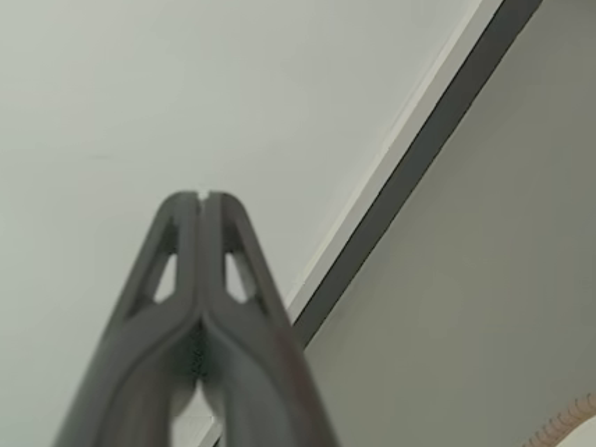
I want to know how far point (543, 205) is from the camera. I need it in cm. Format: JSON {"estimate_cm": 69.6}
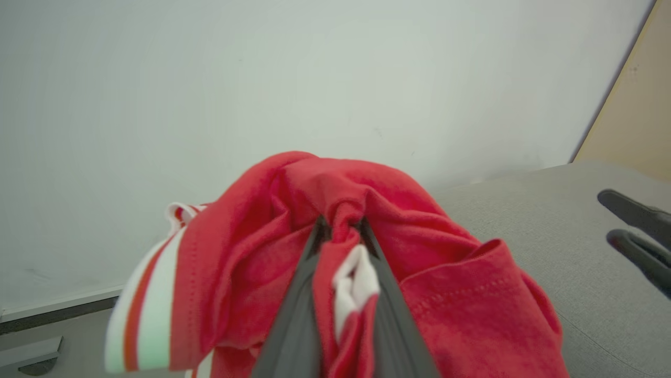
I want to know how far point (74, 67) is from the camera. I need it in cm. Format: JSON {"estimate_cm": 42.9}
